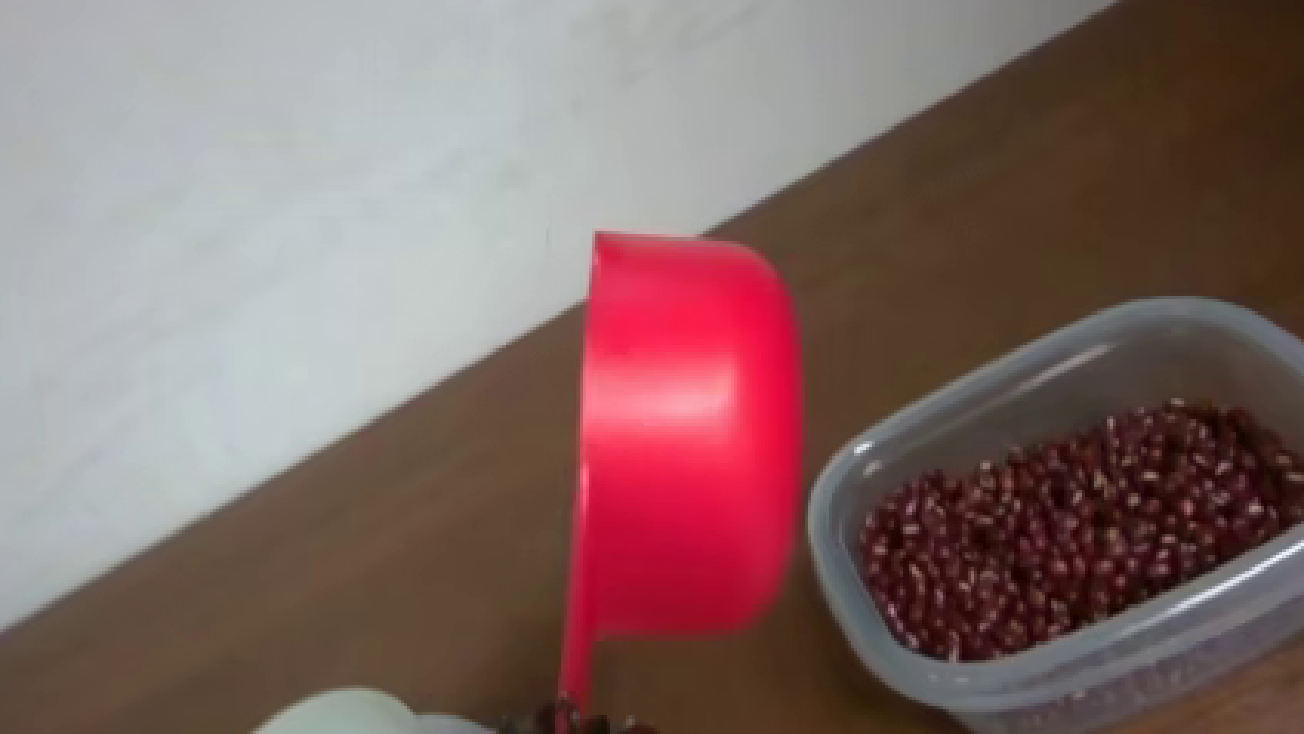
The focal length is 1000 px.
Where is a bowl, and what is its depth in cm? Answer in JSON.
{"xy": [1154, 350], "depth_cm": 34.2}
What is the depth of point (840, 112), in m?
0.633
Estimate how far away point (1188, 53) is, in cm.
55.5
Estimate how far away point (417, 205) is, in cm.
62.0
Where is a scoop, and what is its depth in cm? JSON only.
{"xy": [688, 424], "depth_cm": 10.6}
